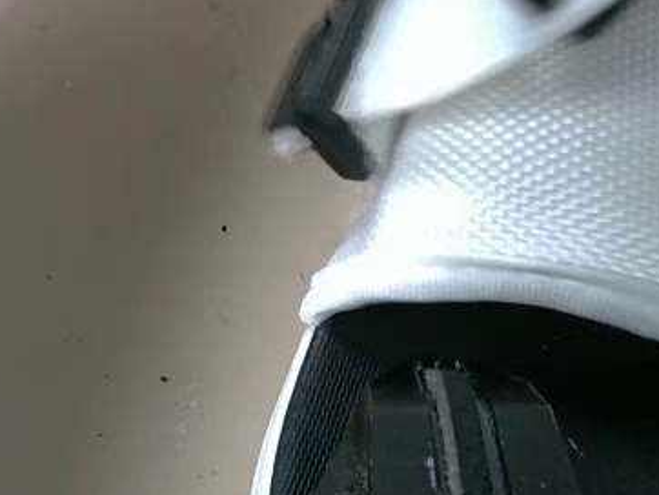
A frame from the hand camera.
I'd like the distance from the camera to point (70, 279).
The estimated depth of point (70, 279) from the camera is 13.4 centimeters.
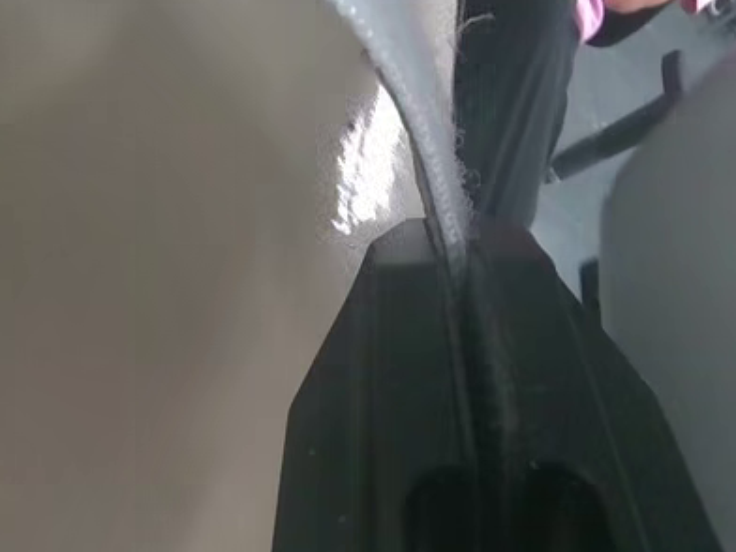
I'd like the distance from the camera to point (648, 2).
The estimated depth of point (648, 2) from the camera is 99.2 centimeters.
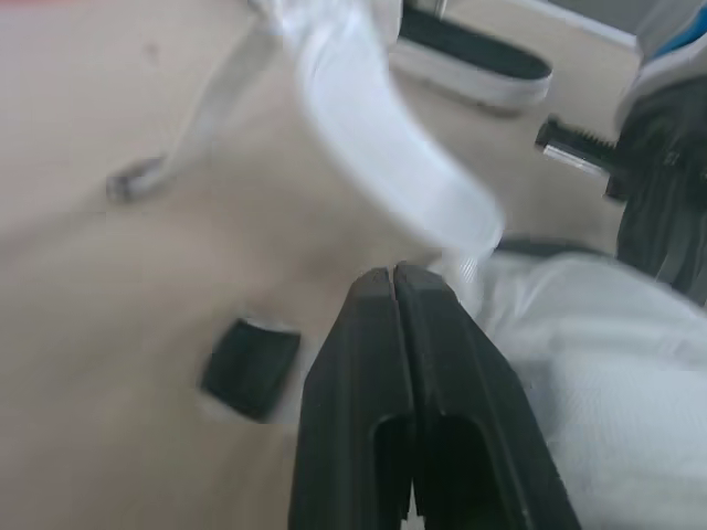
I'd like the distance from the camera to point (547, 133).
The estimated depth of point (547, 133) from the camera is 20.0 centimeters.
